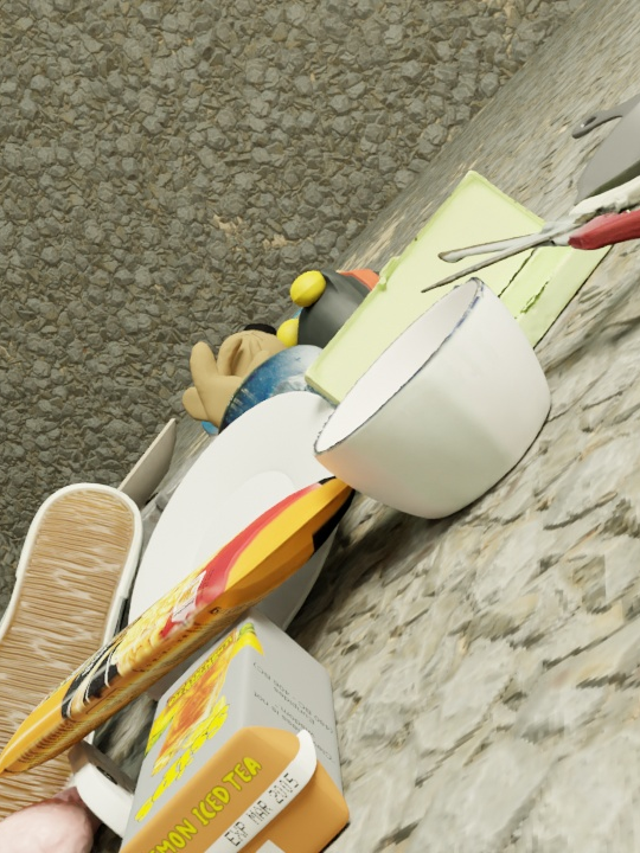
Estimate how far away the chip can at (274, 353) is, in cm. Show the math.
Edge pixels: (187, 410), (364, 292)
True size across the view ≈ 23.2 cm
Size in the image = √((364 − 187)² + (410 − 292)²) = 213 px
Focal length ≈ 1090 px
Depth = focal length × true size / size in the image = 1090 × 23.2 / 213 = 118.7 cm
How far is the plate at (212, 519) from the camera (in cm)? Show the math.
Edge pixels: (285, 392), (283, 629)
True size across the view ≈ 14.6 cm
Size in the image = √((285 − 283)² + (629 − 392)²) = 237 px
Depth = focal length × true size / size in the image = 1090 × 14.6 / 237 = 67.1 cm
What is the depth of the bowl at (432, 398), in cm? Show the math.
Edge pixels: (335, 477), (507, 306)
True size across the view ≈ 11.6 cm
Size in the image = √((507 − 335)² + (477 − 306)²) = 243 px
Depth = focal length × true size / size in the image = 1090 × 11.6 / 243 = 52.0 cm
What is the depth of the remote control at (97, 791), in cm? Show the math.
Edge pixels: (69, 750), (130, 814)
True size across the view ≈ 4.4 cm
Size in the image = √((130 − 69)² + (814 − 750)²) = 88 px
Depth = focal length × true size / size in the image = 1090 × 4.4 / 88 = 54.5 cm
